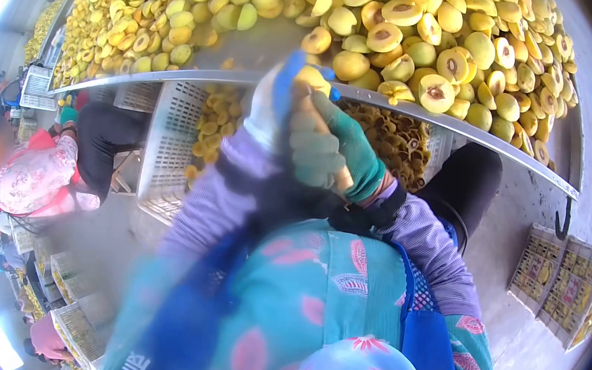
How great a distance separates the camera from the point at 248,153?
0.256 m

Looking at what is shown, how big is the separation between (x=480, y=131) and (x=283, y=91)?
0.344m

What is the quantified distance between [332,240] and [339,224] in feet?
0.768

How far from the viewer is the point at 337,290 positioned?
206 mm

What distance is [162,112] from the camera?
0.644 m

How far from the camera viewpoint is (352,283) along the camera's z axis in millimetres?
213

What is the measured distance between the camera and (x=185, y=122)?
77.5 centimetres

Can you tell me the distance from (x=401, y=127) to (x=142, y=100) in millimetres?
1059

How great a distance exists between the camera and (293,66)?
0.242 meters

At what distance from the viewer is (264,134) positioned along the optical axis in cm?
25.6

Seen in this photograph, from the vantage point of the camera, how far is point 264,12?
0.377m

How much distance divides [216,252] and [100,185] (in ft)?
2.528

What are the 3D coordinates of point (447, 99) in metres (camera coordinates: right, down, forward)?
(0.229, -0.128, 0.270)

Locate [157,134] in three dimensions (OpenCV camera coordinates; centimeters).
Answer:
(-46.2, -17.1, 65.3)

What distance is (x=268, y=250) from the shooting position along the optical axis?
25.2 centimetres

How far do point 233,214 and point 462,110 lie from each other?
0.396 m

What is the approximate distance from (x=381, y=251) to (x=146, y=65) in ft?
2.065

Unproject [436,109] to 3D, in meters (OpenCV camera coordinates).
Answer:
(0.213, -0.114, 0.285)
